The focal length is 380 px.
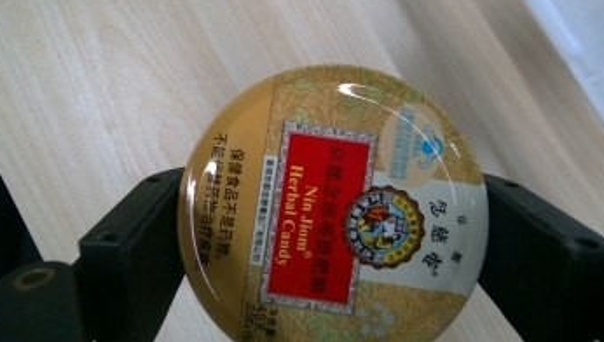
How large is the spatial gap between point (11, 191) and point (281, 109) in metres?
0.148

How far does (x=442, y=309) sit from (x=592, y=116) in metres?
0.134

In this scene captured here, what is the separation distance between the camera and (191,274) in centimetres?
7.2

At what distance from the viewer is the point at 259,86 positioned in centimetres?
7.2

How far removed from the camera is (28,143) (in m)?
0.157

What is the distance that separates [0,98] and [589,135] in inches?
9.77

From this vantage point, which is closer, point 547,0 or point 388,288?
point 388,288

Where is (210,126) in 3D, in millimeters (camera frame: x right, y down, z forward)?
(-18, -9, 72)

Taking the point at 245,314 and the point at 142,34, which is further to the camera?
the point at 142,34

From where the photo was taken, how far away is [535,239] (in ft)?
0.231

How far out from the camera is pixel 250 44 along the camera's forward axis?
159 millimetres

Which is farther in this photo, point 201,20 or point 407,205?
point 201,20

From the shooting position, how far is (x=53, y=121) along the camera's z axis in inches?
6.20

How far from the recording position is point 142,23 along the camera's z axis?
0.159m

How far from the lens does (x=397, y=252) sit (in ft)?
0.240

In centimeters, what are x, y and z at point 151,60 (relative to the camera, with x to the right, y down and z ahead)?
(-6.5, -4.7, 15.8)

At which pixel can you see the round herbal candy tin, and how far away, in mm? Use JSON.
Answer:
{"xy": [336, 215], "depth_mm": 73}

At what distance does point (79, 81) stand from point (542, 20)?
6.71 inches
